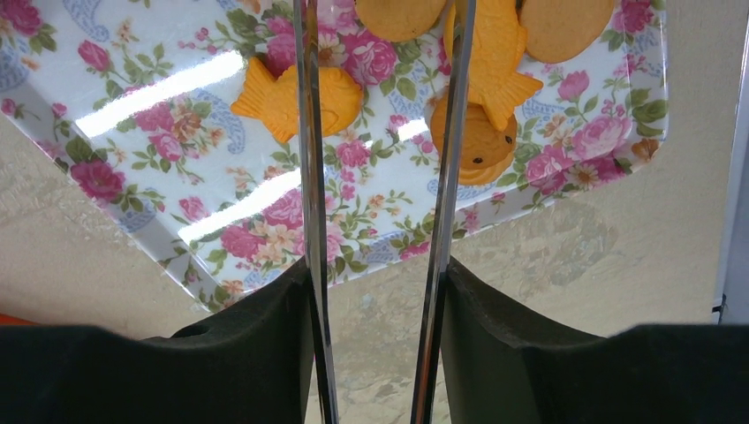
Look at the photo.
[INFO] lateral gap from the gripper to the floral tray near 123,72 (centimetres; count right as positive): -12.4
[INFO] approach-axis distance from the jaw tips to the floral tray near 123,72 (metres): 0.089
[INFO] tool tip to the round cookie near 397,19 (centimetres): 10.5
